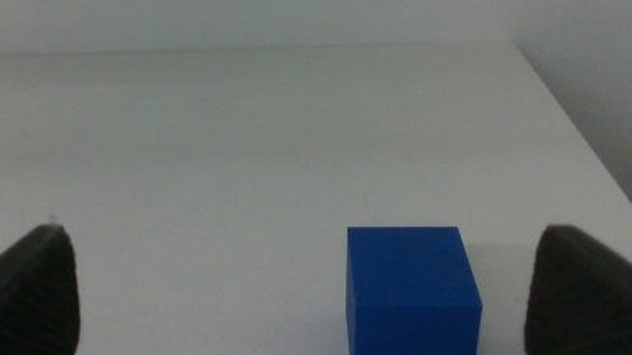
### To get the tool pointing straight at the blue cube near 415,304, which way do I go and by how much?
right: 54 millimeters, down: 110 millimeters

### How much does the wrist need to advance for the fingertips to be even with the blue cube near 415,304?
about 147 millimeters

